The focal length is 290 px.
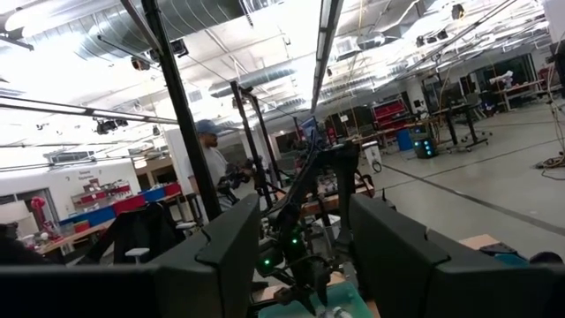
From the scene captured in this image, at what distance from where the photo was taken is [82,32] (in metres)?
2.438

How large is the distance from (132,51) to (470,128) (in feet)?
19.789

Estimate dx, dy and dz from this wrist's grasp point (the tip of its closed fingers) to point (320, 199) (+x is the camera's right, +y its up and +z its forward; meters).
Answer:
(0.278, -0.289, 1.994)

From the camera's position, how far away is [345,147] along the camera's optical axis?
78.2cm

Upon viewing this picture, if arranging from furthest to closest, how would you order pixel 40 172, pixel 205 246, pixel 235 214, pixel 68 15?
pixel 40 172 → pixel 68 15 → pixel 235 214 → pixel 205 246

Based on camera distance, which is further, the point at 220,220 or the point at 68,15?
the point at 68,15

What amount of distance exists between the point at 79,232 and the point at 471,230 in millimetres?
4298

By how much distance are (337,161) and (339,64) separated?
5.328m

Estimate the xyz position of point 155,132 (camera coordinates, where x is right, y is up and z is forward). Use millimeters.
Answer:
(-2482, 479, 5646)

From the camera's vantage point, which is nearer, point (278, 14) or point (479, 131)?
point (278, 14)

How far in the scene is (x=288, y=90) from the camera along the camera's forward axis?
5697mm

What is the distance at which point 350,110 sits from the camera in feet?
19.253

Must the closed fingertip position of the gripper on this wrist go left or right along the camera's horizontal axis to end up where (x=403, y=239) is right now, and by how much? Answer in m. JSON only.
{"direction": "right", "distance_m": 0.019}

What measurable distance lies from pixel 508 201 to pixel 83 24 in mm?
4503

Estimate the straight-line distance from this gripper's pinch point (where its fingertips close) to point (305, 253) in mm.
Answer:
643

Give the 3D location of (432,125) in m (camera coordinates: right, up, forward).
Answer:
(3.075, 0.639, 5.825)

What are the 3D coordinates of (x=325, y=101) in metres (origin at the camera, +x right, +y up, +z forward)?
(0.894, 1.144, 5.857)

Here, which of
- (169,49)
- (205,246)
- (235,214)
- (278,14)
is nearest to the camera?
(205,246)

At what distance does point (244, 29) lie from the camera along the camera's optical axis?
3955 mm

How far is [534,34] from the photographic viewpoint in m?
5.517

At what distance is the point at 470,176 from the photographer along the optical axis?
4235mm

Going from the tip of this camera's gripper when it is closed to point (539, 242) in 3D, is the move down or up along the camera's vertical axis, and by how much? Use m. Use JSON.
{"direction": "down", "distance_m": 0.657}

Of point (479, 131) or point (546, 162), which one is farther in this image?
point (479, 131)

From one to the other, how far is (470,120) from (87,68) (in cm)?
654.3

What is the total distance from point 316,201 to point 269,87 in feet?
13.064

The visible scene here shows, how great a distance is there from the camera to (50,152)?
4981mm

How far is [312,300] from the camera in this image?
2.398 ft
